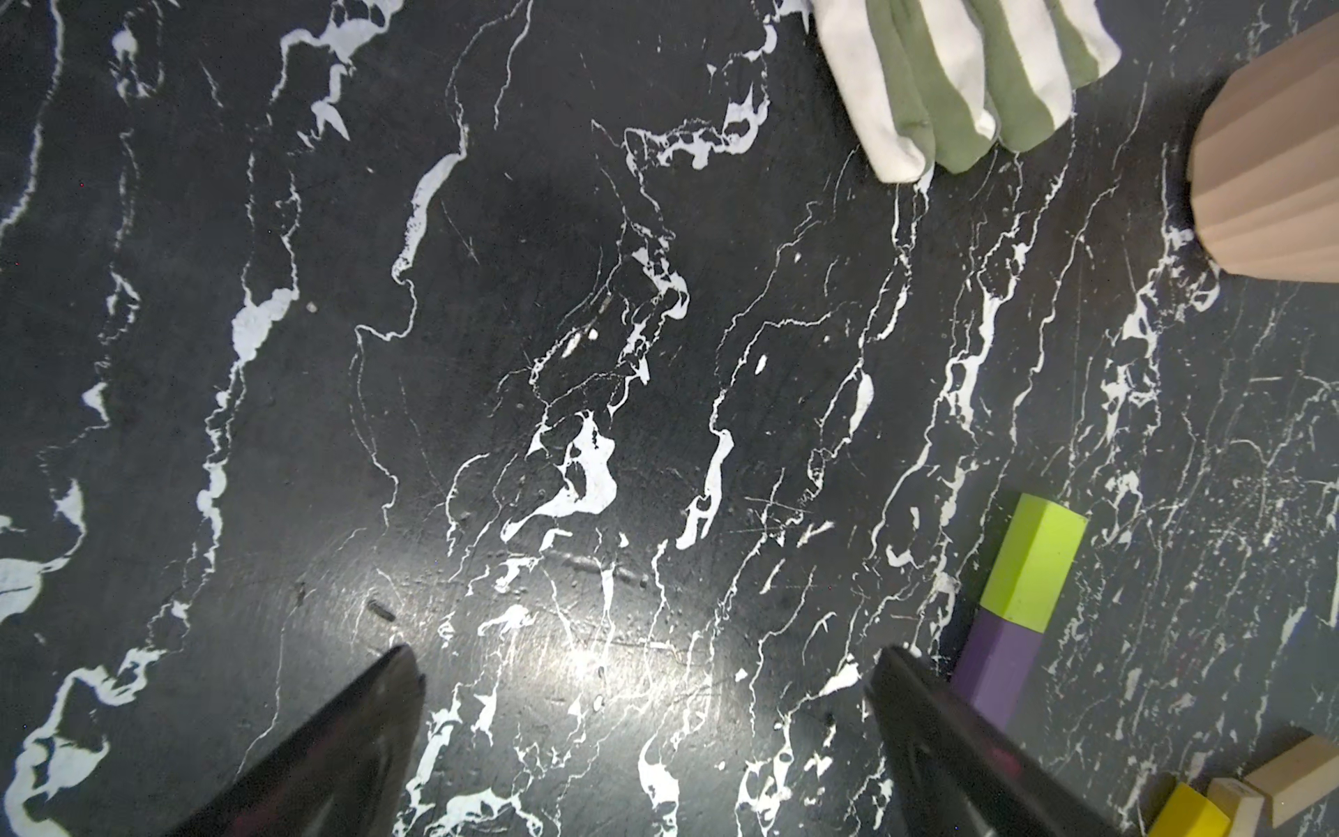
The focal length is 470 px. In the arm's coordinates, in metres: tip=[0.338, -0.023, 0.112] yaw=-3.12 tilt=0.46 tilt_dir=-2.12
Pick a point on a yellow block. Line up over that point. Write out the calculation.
Yellow block: pixel (1197, 809)
Spot straight below the gripper: (592, 516)
Gap right in the image ≈ 0.369 m
Gap up in the image ≈ -0.200 m
Image right, in the arm's axes = (cos(yaw), sin(yaw)) = (cos(-3.12), sin(-3.12)) = (-1.000, -0.022)
Image up, in the arm's axes = (-sin(yaw), cos(yaw)) = (0.022, -1.000)
Move = gap right × image right + gap up × image up = 0.369 × (-1.000, -0.022) + (-0.200) × (0.022, -1.000) = (-0.373, 0.192) m
Target = tip + move = (0.338, -0.023) + (-0.373, 0.192) = (-0.035, 0.169) m
Length of the move = √((-0.373)² + 0.192²) = 0.420 m
Lined up to begin with (within 0.02 m)? 0.420 ≥ 0.02, so no
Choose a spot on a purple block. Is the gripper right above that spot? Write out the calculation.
Purple block: pixel (1001, 649)
Spot straight below the gripper: (592, 516)
Gap right in the image ≈ 0.201 m
Gap up in the image ≈ -0.075 m
Image right, in the arm's axes = (cos(yaw), sin(yaw)) = (cos(-3.12), sin(-3.12)) = (-1.000, -0.022)
Image up, in the arm's axes = (-sin(yaw), cos(yaw)) = (0.022, -1.000)
Move = gap right × image right + gap up × image up = 0.201 × (-1.000, -0.022) + (-0.075) × (0.022, -1.000) = (-0.203, 0.071) m
Target = tip + move = (0.338, -0.023) + (-0.203, 0.071) = (0.135, 0.048) m
Length of the move = √((-0.203)² + 0.071²) = 0.215 m
Lined up (within 0.02 m)? 0.215 ≥ 0.02, so no
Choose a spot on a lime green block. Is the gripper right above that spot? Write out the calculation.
Lime green block: pixel (1043, 536)
Spot straight below the gripper: (592, 516)
Gap right in the image ≈ 0.223 m
Gap up in the image ≈ -0.023 m
Image right, in the arm's axes = (cos(yaw), sin(yaw)) = (cos(-3.12), sin(-3.12)) = (-1.000, -0.022)
Image up, in the arm's axes = (-sin(yaw), cos(yaw)) = (0.022, -1.000)
Move = gap right × image right + gap up × image up = 0.223 × (-1.000, -0.022) + (-0.023) × (0.022, -1.000) = (-0.224, 0.018) m
Target = tip + move = (0.338, -0.023) + (-0.224, 0.018) = (0.114, -0.005) m
Length of the move = √((-0.224)² + 0.018²) = 0.225 m
Lined up (within 0.02 m)? 0.225 ≥ 0.02, so no
